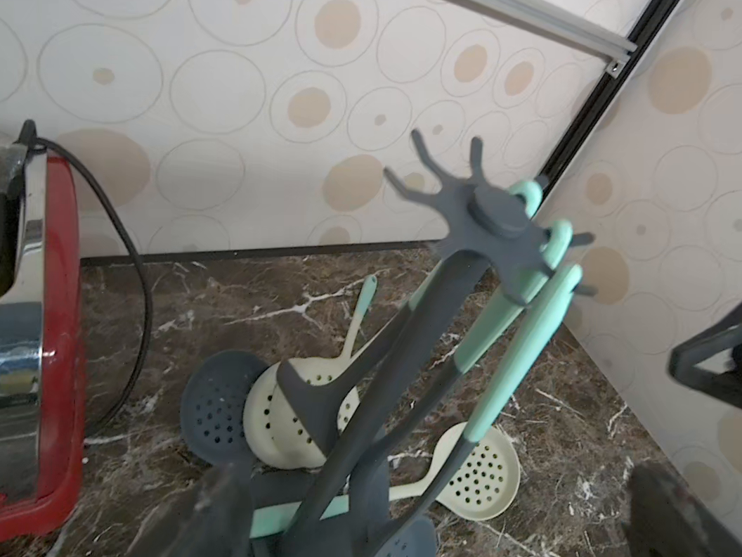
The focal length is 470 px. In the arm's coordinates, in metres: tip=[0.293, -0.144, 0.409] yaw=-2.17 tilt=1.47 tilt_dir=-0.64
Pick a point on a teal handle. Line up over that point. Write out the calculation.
Teal handle: at (547, 313)
Where the gripper would land: below the image
Gap right in the image ≈ 0.056 m
Gap up in the image ≈ 0.087 m
Image right, in the arm's axes = (cos(yaw), sin(yaw)) = (cos(-2.17), sin(-2.17)) = (-0.564, -0.826)
Image up, in the arm's axes = (-sin(yaw), cos(yaw)) = (0.826, -0.564)
Move = gap right · image right + gap up · image up = 0.056 · (-0.564, -0.826) + 0.087 · (0.826, -0.564) = (0.040, -0.095) m
Target = tip + move = (0.293, -0.144) + (0.040, -0.095) = (0.333, -0.239) m
Length of the move = √(0.040² + (-0.095)²) = 0.103 m
Lined up before moving (within 0.02 m)? 0.103 ≥ 0.02, so no
